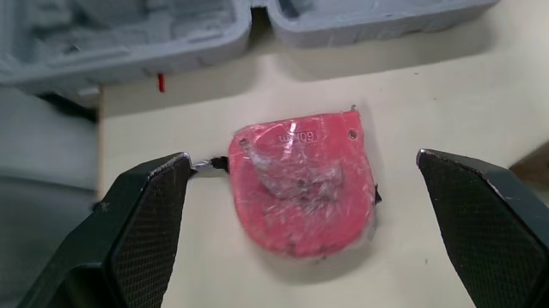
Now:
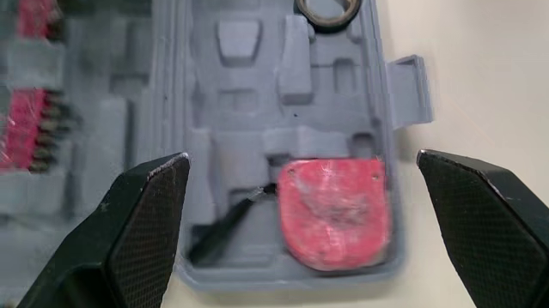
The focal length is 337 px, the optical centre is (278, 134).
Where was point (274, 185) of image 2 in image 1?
moved
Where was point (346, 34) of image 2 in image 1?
out of view
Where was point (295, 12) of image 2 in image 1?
out of view
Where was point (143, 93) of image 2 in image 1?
out of view
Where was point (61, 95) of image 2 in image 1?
out of view
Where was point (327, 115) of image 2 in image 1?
out of view
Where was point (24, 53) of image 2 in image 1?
out of view
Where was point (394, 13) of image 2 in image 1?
out of view
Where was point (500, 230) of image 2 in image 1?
on the gripper
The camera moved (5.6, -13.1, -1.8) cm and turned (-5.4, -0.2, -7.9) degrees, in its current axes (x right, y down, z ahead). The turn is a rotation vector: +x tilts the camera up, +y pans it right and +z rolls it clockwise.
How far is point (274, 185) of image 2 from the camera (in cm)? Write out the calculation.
In image 1: it moved, so can't triangulate
Estimated depth ≈ 19.7 cm
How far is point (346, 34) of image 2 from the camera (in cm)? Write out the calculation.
In image 1: out of view, so can't triangulate
Estimated depth ≈ 22.2 cm
